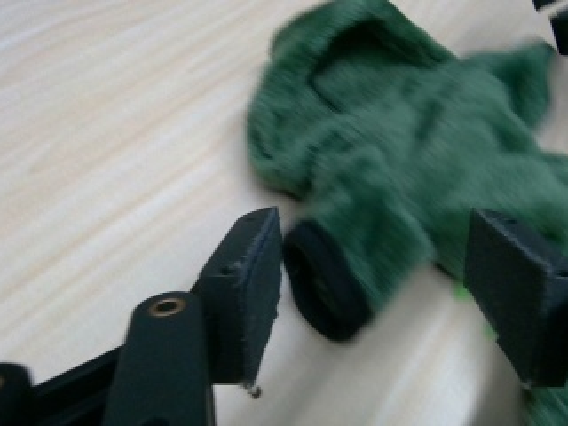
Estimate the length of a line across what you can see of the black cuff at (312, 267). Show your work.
Actual size ≈ 4.5 cm
Endpoints: (291, 230), (352, 336)
Size in the image = √((352 − 291)² + (336 − 230)²) = 122 px
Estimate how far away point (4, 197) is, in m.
0.176
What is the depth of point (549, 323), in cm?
7.0
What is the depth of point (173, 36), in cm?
25.0
